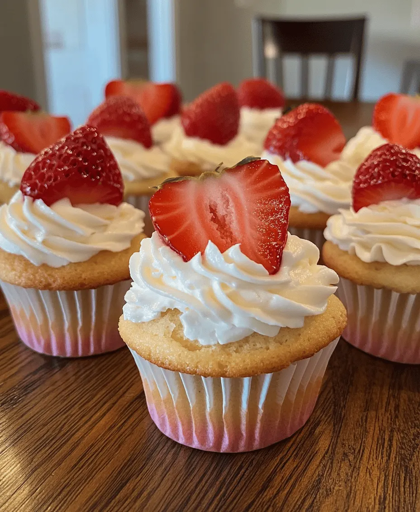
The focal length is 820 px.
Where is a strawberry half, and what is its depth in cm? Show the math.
Location: (226, 212)
Endpoints: (150, 212), (288, 212)
Apparent size = 288 - 150 = 138 px
True size ≈ 4.3 cm
Depth = focal length * true size / apparent size = 820 * 4.3 / 138 = 25.6 cm
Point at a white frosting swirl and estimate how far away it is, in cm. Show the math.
Location: (227, 290)
Endpoints: (129, 290), (335, 290)
Apparent size = 335 - 129 = 206 px
True size ≈ 6.3 cm
Depth = focal length * true size / apparent size = 820 * 6.3 / 206 = 25.1 cm
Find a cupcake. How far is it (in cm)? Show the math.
Location: (230, 312)
Endpoints: (224, 171), (236, 449)
Apparent size = sqrt((236 - 224)^2 + (449 - 171)^2) = 278 px
True size ≈ 8.7 cm
Depth = focal length * true size / apparent size = 820 * 8.7 / 278 = 25.7 cm
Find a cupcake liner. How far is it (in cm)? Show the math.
Location: (232, 404)
Endpoints: (150, 410), (317, 396)
Apparent size = sqrt((317 - 150)^2 + (410 - 396)^2) = 168 px
True size ≈ 5.4 cm
Depth = focal length * true size / apparent size = 820 * 5.4 / 168 = 26.4 cm
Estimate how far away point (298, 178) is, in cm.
36.3
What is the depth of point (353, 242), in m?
0.309
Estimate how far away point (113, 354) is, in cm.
31.4
